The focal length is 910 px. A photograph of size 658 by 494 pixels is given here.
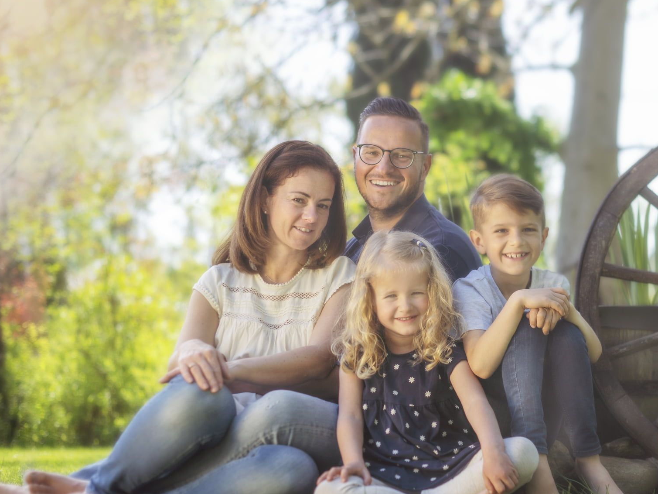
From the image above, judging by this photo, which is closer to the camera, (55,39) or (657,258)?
(657,258)

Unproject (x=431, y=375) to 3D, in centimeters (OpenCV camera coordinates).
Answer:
(30, 37, 262)

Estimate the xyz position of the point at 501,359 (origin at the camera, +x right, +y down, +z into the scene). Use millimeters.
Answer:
(516, 338, 2706)

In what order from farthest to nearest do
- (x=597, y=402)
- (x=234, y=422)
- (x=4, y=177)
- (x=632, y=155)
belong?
(x=4, y=177)
(x=632, y=155)
(x=597, y=402)
(x=234, y=422)

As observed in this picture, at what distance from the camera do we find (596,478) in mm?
2769

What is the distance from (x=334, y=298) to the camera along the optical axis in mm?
2836

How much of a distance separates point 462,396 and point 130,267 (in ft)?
16.1

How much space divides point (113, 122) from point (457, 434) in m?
7.72

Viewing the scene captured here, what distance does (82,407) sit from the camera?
20.6 ft

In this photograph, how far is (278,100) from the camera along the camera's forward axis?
722 centimetres

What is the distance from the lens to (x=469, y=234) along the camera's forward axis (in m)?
3.72

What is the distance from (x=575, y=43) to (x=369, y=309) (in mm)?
4442

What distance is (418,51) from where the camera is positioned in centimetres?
875

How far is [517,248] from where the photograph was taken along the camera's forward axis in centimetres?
284

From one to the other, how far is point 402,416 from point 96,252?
568cm

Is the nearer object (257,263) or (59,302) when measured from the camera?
(257,263)

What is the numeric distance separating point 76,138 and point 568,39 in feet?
16.5

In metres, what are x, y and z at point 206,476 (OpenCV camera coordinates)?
(-0.33, 0.62, 2.48)

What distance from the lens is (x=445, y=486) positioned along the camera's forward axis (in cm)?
248

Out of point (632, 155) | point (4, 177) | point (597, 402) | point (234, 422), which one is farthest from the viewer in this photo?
point (4, 177)

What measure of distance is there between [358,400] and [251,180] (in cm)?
79

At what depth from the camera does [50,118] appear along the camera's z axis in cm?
894

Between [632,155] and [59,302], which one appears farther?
[59,302]
